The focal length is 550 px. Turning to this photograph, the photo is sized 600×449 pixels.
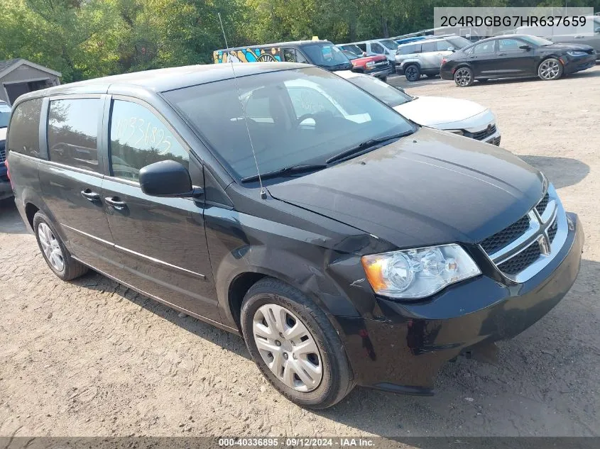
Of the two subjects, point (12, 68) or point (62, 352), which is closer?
point (62, 352)

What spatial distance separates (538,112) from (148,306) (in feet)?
30.2

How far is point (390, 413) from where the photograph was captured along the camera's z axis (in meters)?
3.02

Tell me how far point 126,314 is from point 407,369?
2787 millimetres

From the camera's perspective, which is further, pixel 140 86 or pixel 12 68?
pixel 12 68

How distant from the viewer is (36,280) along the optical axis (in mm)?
5582

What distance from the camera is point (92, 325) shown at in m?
4.48

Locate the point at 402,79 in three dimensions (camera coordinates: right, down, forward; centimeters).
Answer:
(478, -680, 2553)

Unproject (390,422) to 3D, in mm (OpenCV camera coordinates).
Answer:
(490, 1069, 2949)

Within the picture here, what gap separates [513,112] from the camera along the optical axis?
450 inches

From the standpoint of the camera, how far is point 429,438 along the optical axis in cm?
278

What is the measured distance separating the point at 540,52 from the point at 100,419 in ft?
53.9

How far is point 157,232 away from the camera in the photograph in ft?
11.6

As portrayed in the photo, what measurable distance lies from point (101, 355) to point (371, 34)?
38522 mm

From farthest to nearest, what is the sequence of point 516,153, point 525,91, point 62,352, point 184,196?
1. point 525,91
2. point 516,153
3. point 62,352
4. point 184,196

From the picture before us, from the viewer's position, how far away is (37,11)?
27266mm

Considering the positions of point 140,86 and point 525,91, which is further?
point 525,91

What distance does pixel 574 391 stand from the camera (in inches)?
116

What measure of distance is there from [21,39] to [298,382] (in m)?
27.4

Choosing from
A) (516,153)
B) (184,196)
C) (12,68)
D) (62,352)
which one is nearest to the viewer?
(184,196)

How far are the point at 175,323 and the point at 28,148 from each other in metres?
2.19

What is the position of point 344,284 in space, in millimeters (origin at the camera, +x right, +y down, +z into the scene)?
(211, 289, 2615)

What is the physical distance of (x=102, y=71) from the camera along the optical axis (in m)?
28.0
